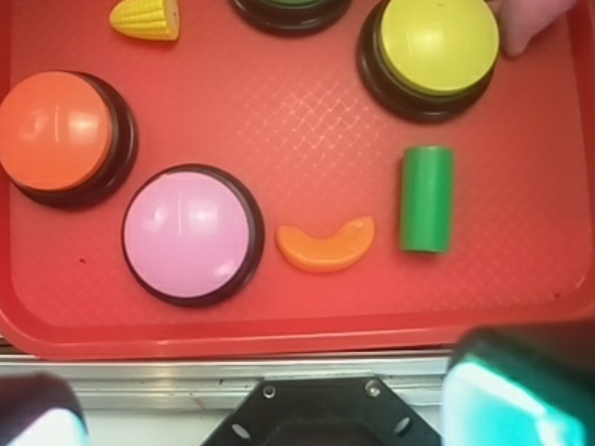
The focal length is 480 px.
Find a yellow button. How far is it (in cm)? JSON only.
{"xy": [436, 39], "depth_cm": 26.7}
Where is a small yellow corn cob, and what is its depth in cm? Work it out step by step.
Location: (148, 12)
Opposite edges: (110, 12), (178, 12)
Apparent span = 178 - 110 = 68 px
Physical span ~ 4.2 cm
Distance = focal length * physical span / apparent span = 480 * 4.2 / 68 = 29.6 cm
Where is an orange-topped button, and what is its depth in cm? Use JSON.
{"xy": [54, 132], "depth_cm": 26.7}
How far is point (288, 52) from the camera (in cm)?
30.2
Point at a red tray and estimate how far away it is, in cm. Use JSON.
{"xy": [587, 168], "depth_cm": 29.7}
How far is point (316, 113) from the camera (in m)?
0.299
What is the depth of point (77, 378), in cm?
29.3
